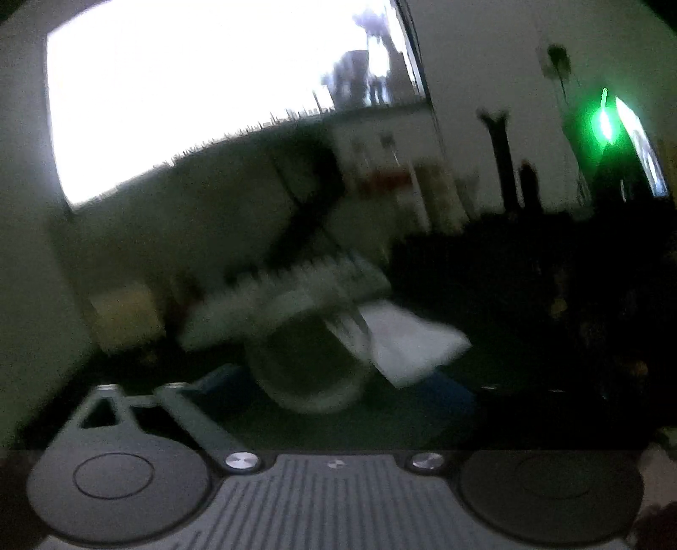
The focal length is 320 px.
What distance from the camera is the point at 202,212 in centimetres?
64.1

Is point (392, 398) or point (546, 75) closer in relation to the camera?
point (392, 398)

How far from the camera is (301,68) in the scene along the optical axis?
0.396m

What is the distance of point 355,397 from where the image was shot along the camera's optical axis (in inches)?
10.47

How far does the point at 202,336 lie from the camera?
0.430m

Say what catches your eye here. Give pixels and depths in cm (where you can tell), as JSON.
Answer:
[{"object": "jar", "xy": [309, 364]}, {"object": "tissue", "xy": [411, 343], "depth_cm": 33.3}]

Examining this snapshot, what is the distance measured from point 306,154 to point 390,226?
0.854 feet

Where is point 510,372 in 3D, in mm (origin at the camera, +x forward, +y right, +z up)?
(244, 145, -72)

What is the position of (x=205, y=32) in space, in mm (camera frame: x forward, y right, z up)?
(330, -205, 384)

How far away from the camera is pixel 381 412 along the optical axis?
0.246 m

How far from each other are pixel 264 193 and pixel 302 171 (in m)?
0.096

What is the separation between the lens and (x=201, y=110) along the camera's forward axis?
372 mm

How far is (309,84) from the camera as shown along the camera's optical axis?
0.408m

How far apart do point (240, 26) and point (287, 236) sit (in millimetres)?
446

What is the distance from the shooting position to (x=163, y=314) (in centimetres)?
55.6

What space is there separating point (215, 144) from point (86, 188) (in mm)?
212

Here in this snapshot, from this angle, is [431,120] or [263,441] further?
[431,120]

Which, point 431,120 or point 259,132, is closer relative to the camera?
point 259,132
